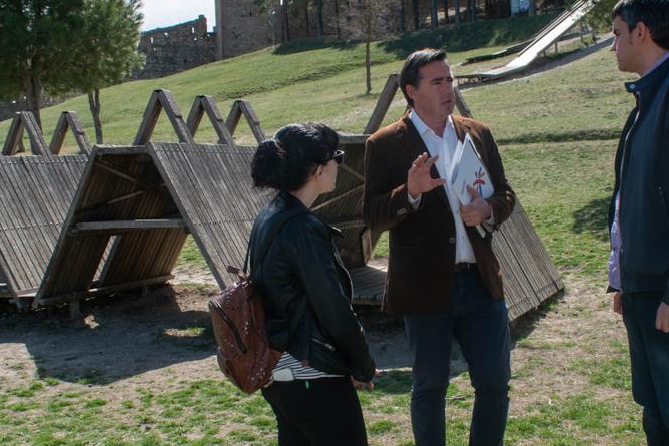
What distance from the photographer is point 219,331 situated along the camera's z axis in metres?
2.95

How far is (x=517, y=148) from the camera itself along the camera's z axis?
17.1 metres

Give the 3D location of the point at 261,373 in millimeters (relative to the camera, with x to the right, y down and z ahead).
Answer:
(-229, 476, 2935)

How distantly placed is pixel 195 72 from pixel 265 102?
18.0m

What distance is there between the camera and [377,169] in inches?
165

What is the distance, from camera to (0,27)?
20864mm

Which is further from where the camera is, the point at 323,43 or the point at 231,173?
the point at 323,43

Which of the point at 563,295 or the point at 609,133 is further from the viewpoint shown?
the point at 609,133

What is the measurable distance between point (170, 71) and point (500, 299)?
183ft

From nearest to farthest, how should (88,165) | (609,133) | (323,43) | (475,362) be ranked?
(475,362)
(88,165)
(609,133)
(323,43)

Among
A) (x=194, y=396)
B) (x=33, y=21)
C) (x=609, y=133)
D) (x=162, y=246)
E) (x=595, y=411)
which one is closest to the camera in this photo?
(x=595, y=411)

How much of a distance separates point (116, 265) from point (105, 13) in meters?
13.6

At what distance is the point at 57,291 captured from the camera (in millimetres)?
9068

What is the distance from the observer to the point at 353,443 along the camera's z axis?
296 cm

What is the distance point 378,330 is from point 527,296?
4.30 feet

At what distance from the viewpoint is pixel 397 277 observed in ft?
13.3

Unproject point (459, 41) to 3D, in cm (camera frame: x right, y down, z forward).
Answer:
(545, -788, 4078)

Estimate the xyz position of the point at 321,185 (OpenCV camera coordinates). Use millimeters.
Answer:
(-41, -123, 3135)

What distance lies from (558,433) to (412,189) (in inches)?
82.2

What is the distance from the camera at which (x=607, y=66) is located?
85.1 ft

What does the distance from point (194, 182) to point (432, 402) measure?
466cm

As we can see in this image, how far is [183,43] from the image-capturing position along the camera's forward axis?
58.7 metres
